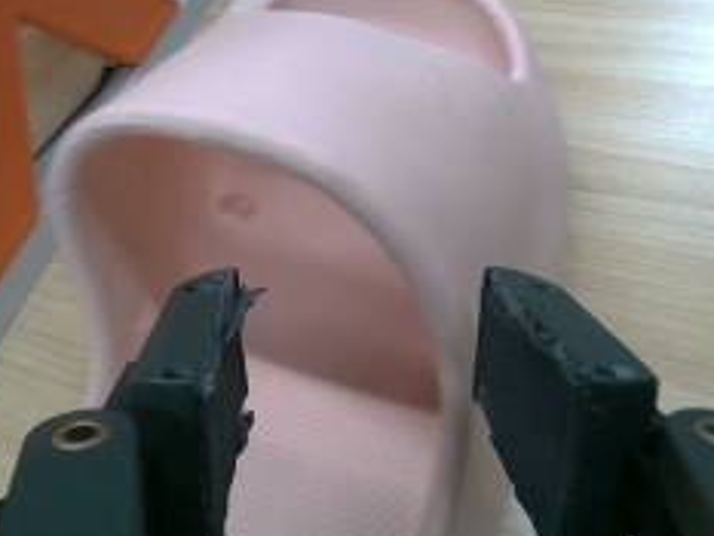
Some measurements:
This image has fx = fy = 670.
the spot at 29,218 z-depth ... 201 millimetres
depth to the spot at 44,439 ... 64 millimetres
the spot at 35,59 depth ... 206 millimetres
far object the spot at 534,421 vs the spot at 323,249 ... The spot at 323,249
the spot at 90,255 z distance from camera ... 142 millimetres
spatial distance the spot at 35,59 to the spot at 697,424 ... 210 millimetres
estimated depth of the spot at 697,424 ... 70 millimetres
